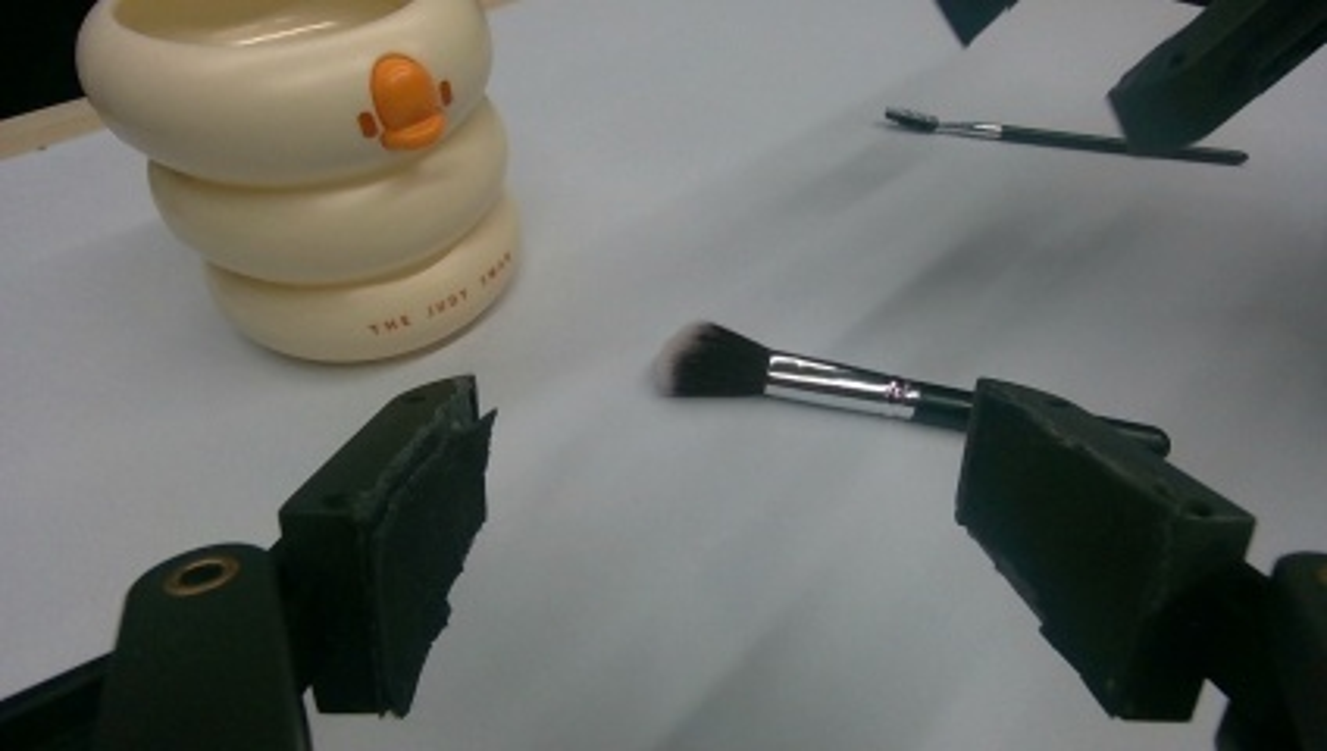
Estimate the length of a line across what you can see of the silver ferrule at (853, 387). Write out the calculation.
Actual size ≈ 4.7 cm
Opposite edges: (766, 372), (917, 399)
Apparent size = sqrt((917 - 766)^2 + (399 - 372)^2) = 153 px
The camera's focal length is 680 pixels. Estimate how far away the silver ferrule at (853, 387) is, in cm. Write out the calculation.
Distance = focal length * actual size / apparent size = 680 * 4.7 / 153 = 20.9 cm
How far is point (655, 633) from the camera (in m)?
0.17
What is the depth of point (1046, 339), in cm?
24.2
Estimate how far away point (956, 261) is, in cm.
27.0
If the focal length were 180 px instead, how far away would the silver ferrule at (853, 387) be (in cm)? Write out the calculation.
Distance = focal length * actual size / apparent size = 180 * 4.7 / 153 = 5.5 cm
